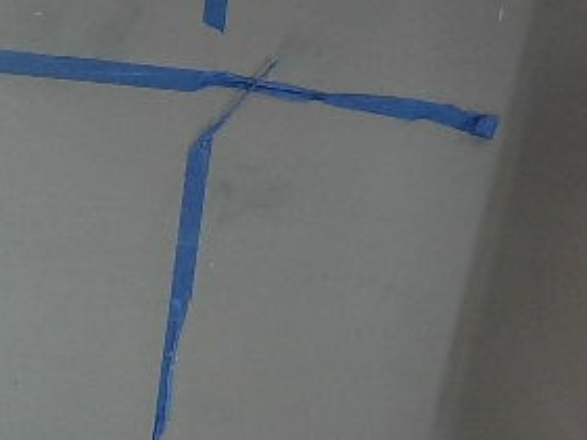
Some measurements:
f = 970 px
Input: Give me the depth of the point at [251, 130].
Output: 43.6 centimetres, roughly.
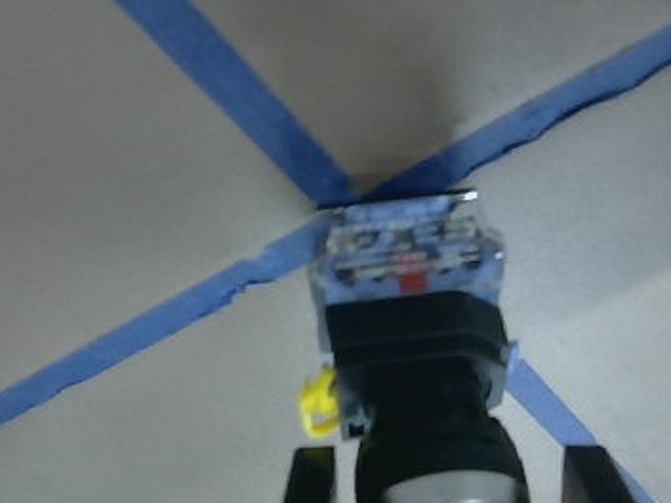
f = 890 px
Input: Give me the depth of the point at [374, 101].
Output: 17.3 centimetres, roughly.
